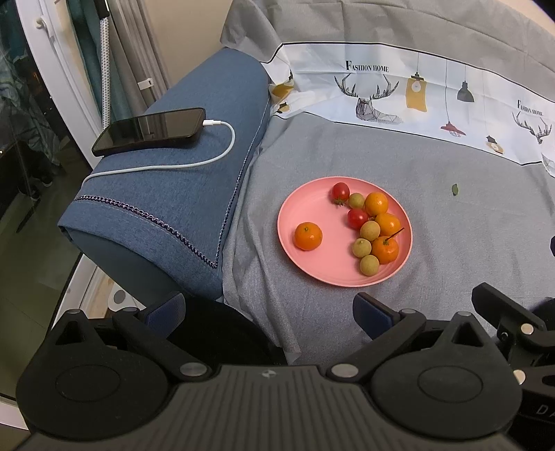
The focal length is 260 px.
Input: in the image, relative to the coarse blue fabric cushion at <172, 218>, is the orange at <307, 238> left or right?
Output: right
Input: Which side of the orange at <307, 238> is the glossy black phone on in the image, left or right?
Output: left
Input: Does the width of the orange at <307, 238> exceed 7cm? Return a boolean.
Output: false
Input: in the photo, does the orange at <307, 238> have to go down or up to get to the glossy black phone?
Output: up
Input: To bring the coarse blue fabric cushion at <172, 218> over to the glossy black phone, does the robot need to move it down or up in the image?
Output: up
